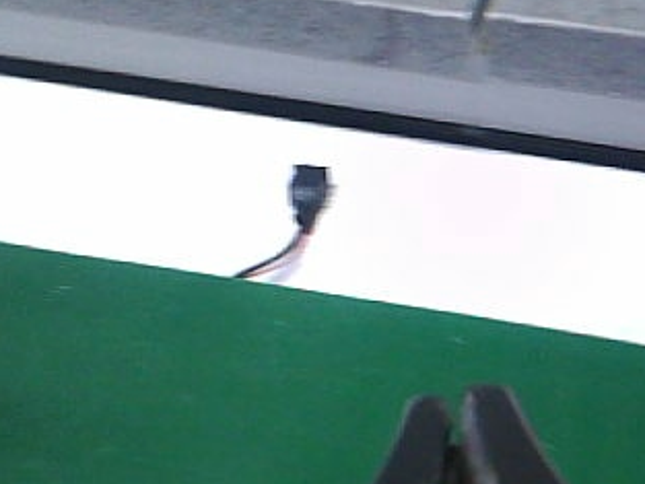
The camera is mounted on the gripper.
(1) What depth does the camera see the spot at pixel (66, 60) at?
Solution: approximately 63.5 centimetres
(2) What's the depth of the spot at pixel (54, 425) in this frame?
Solution: approximately 38.6 centimetres
(3) Tell me the distance from the camera to the spot at pixel (627, 165).
Solution: approximately 55.0 centimetres
(4) does the spot at pixel (359, 194) sit closer to the lens than the spot at pixel (483, 415) does
Solution: no
(5) How far does the spot at pixel (320, 99) lie from the point of view of this shot?
Solution: approximately 59.4 centimetres
(6) What's the distance to the spot at pixel (83, 299) from the camera position?
Solution: approximately 42.4 centimetres
(7) What distance is there between the spot at pixel (54, 425) and the spot at pixel (320, 99)?
Solution: approximately 27.3 centimetres
(8) Please give distance of the spot at pixel (359, 194) from the spot at pixel (83, 299).
Solution: approximately 17.8 centimetres
